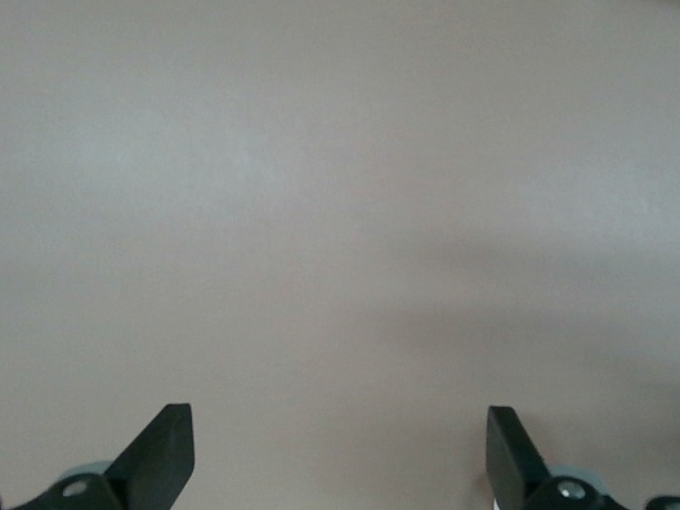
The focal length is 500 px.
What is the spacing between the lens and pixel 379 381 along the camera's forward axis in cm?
60.5

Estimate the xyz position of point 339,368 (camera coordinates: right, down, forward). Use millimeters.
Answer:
(0, 137, 606)

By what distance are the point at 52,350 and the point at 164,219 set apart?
20.9 centimetres

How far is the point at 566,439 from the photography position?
60.3 cm

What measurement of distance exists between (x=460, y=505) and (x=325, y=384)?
0.23m

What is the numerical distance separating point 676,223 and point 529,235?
7.13 inches

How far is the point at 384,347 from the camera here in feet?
1.97

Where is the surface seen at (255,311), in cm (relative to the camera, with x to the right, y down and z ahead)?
(-9.9, 6.7, 60.3)

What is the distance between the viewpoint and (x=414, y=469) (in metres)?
0.61

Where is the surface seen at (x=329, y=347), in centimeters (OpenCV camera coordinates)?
(-1.2, 11.0, 60.4)

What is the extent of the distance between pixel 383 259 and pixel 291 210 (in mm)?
122

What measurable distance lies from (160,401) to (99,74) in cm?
39.1

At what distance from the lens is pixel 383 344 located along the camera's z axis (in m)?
0.60

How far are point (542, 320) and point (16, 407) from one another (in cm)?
64.4

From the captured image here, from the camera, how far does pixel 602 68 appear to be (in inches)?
22.15

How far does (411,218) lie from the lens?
1.924 feet

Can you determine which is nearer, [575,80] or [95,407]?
[575,80]

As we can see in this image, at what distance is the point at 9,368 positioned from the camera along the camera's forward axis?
2.033 feet

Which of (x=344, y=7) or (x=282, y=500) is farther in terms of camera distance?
(x=282, y=500)

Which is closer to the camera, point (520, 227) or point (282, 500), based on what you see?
point (520, 227)

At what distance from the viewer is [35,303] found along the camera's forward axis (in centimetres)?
61.2
